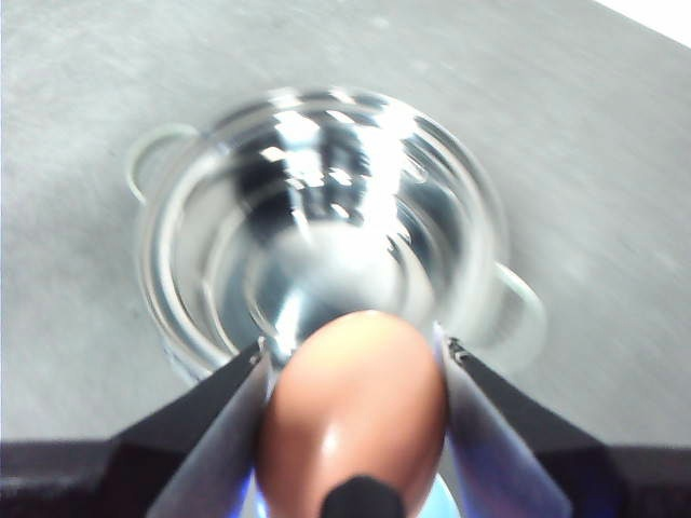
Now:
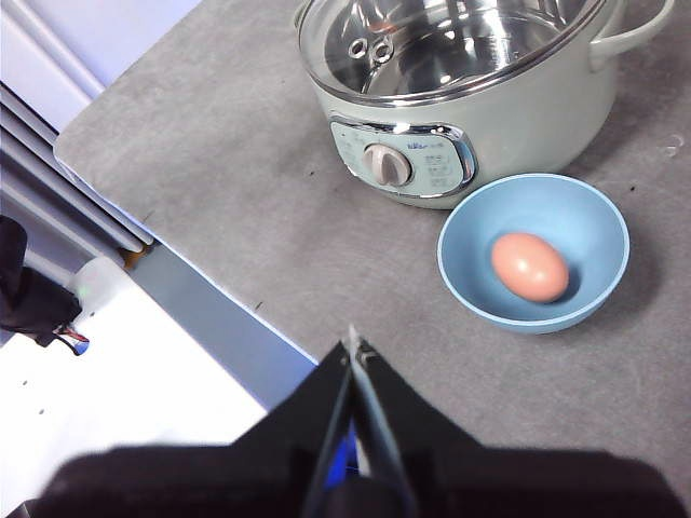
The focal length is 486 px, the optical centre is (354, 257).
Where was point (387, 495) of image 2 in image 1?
on the gripper
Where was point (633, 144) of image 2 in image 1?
hidden
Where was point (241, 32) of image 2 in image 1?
[57, 45]
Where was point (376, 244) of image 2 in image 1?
hidden
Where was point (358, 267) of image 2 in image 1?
hidden
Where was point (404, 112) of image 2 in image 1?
hidden
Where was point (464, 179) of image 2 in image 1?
hidden
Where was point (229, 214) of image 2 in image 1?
[13, 351]
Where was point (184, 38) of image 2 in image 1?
out of view
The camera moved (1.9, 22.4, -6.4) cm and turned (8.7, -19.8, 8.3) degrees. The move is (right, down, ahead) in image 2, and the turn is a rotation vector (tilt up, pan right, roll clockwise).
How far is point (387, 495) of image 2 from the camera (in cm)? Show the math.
Match in image 1: it moves with the camera, so can't triangulate
Estimated depth ≈ 7.3 cm
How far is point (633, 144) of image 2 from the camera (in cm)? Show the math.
Match in image 1: hidden, so can't triangulate
Estimated depth ≈ 40.2 cm
